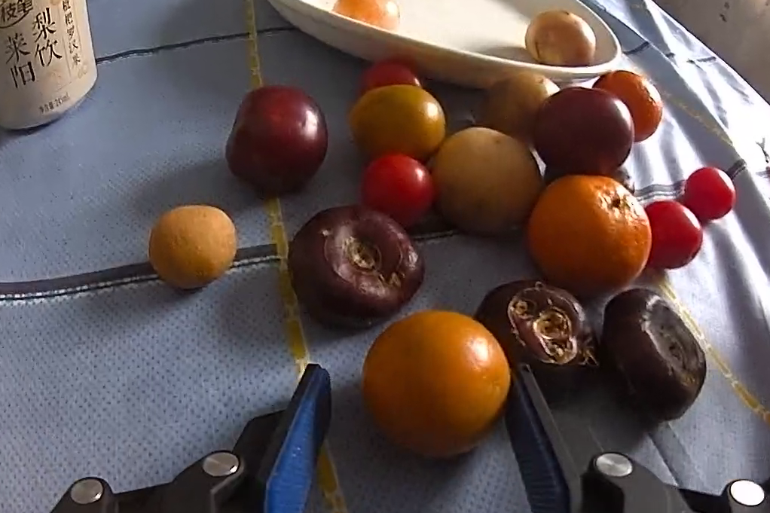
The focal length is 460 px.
Q: Before I do anything, I need to know how wide the orange @ (437, 373) is. Use inches.
A: 1.4 inches wide.
Q: Range to the white plate @ (466, 6) (inches)?
A: It's about 12.8 inches away.
